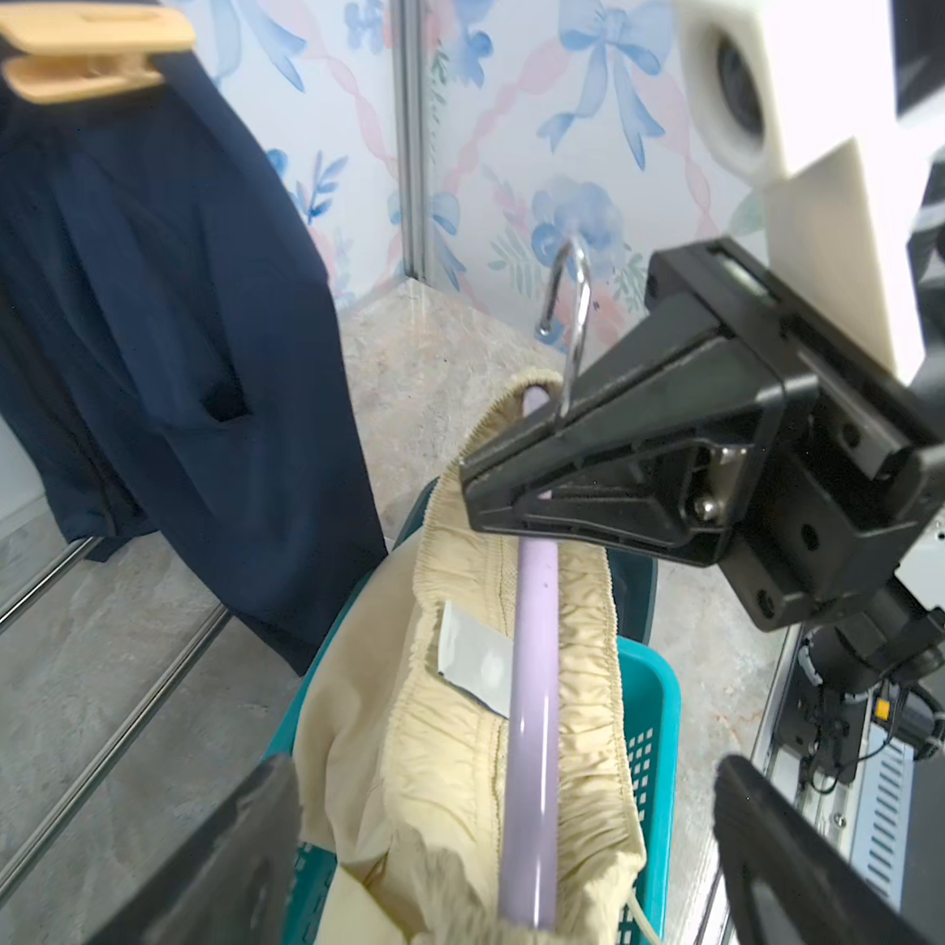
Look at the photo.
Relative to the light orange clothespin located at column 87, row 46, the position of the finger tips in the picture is lower.
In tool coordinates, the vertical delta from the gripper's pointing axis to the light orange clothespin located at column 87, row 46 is 12 cm up.
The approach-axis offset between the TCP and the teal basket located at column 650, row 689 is 24 cm.
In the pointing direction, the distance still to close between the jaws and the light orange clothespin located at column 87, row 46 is 15 cm.
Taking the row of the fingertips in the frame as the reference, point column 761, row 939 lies below it.
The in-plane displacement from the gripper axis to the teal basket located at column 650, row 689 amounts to 10 cm to the right and 24 cm down.
